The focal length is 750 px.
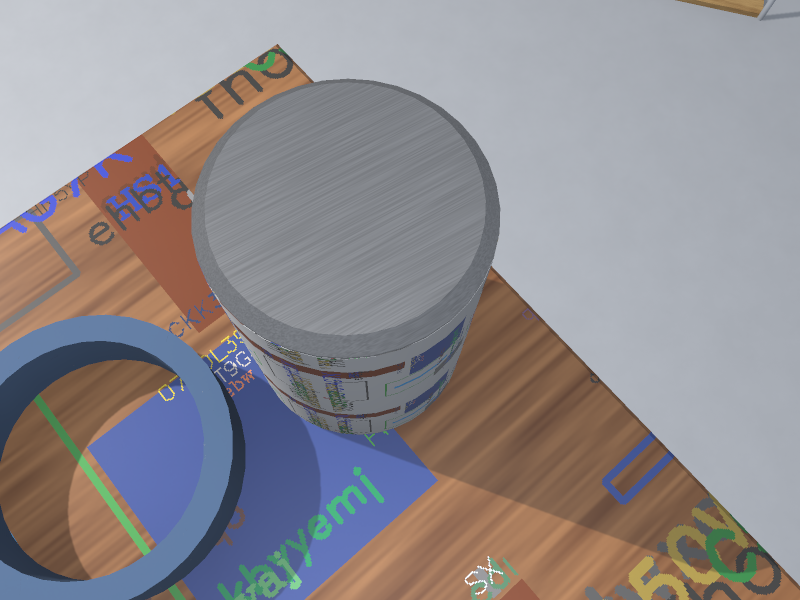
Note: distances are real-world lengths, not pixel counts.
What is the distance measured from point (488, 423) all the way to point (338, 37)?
1.273 m

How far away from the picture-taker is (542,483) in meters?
0.264

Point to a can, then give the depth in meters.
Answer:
(348, 247), 0.173 meters

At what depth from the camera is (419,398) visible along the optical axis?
0.237 metres

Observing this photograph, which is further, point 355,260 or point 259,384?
point 259,384

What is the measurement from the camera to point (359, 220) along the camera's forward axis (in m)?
0.175

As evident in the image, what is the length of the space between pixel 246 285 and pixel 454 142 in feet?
0.199

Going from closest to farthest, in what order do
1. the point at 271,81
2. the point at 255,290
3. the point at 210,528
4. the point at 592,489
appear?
the point at 255,290
the point at 210,528
the point at 592,489
the point at 271,81

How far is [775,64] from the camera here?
1415 mm

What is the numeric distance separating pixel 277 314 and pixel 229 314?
0.016m

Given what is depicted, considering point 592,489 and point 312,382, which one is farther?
point 592,489

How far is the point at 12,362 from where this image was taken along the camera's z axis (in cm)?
25.0

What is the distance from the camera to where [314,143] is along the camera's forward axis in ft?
0.598

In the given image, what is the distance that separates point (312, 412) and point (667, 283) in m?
1.128

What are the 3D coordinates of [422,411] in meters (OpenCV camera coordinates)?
(0.008, 0.039, 0.265)

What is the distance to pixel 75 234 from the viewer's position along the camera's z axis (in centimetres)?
29.2

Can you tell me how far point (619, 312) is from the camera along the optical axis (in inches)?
48.90

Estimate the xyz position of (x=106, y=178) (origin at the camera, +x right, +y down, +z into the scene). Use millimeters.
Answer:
(-117, -48, 301)
